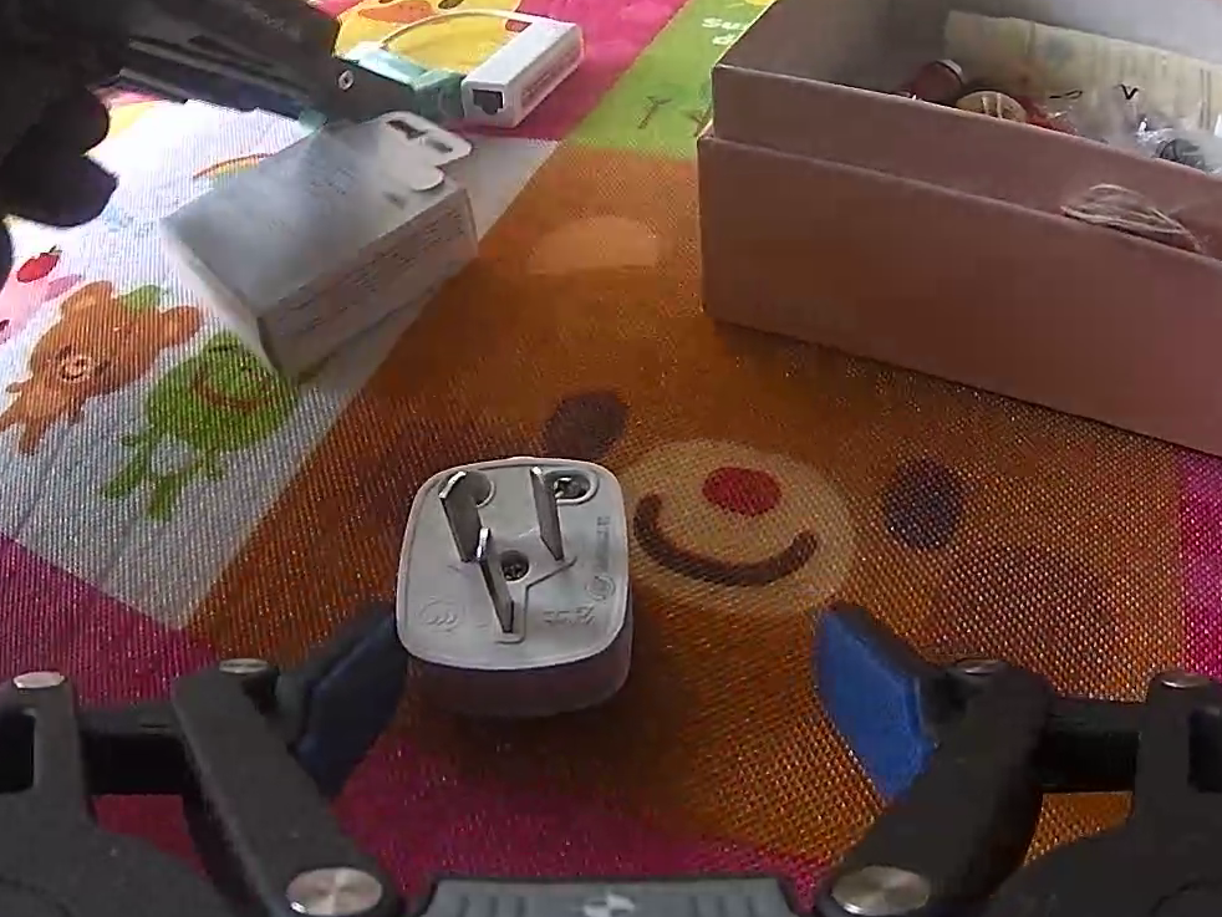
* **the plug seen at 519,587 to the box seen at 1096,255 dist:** 13.1 centimeters
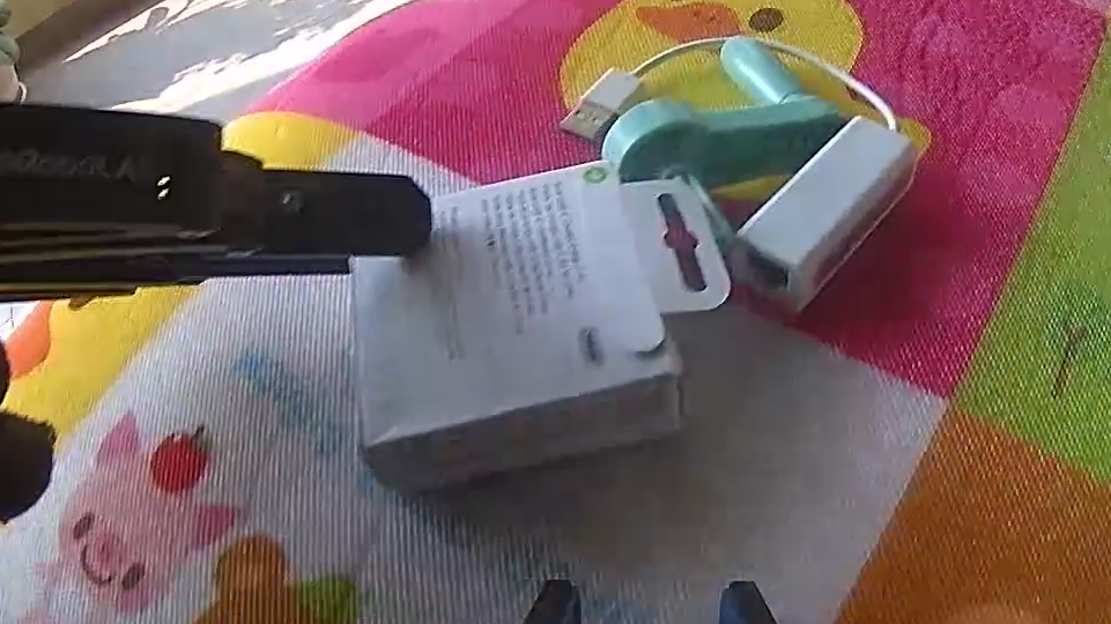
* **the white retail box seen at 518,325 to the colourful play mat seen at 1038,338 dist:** 12.9 centimeters
